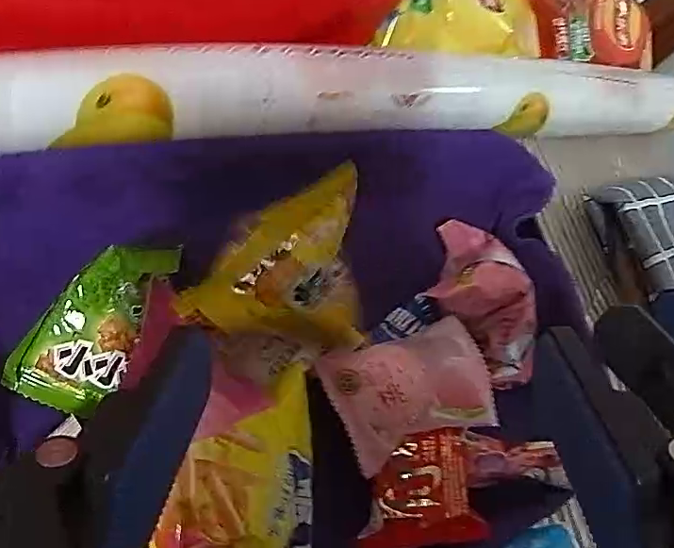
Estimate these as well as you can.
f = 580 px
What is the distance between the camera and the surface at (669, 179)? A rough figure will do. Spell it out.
forty-four centimetres
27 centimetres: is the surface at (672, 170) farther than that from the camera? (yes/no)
yes
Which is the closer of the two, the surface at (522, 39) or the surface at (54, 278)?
the surface at (54, 278)
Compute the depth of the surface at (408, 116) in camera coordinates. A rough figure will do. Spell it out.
twenty-nine centimetres
